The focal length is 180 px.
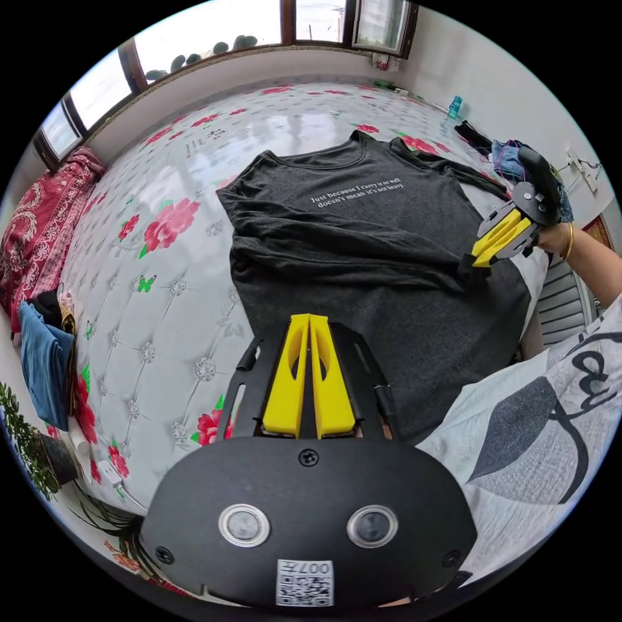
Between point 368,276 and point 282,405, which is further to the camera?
point 368,276

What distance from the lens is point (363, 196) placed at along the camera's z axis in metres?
0.32

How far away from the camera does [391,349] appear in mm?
250

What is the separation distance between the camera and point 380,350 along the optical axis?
249 mm

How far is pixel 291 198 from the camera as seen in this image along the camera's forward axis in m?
0.32

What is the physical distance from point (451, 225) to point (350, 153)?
31.7 cm

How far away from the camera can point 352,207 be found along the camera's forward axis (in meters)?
0.31

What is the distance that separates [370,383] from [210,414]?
0.27 meters

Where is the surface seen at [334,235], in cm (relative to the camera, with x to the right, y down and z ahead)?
(3.2, -12.9, 27.7)

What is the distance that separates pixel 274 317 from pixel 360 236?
189mm

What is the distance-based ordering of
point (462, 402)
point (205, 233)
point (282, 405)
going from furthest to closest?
point (205, 233)
point (462, 402)
point (282, 405)

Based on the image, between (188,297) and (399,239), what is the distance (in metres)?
0.39

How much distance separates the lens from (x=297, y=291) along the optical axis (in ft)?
0.88

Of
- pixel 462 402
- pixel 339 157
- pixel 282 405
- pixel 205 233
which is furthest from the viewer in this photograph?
pixel 339 157

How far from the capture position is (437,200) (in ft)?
1.07

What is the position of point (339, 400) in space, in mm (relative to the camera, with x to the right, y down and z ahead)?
(11, 35, 70)

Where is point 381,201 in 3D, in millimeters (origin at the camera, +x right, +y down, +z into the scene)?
(139, -232, 315)

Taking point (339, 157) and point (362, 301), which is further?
point (339, 157)

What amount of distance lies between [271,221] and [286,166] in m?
0.20

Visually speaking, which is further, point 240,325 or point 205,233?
point 205,233

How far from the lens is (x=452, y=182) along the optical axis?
1.128 ft

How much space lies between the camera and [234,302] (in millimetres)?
274

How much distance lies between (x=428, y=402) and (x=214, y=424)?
1.092 ft
